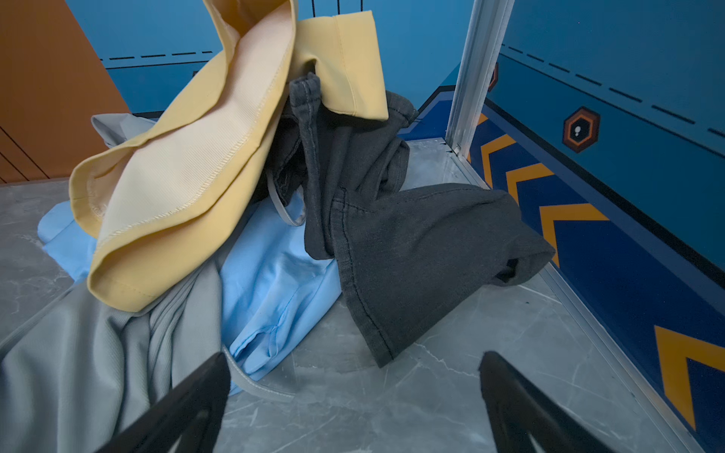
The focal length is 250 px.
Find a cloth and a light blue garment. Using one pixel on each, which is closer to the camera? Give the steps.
Cloth: at (421, 244), depth: about 26.8 cm
Light blue garment: at (280, 288), depth: about 23.6 cm
Depths: 23.6 < 26.8
Answer: light blue garment
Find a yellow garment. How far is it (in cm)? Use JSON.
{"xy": [162, 194], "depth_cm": 21.2}
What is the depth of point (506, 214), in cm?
27.8
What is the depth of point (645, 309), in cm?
25.0
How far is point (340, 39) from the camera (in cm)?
22.9
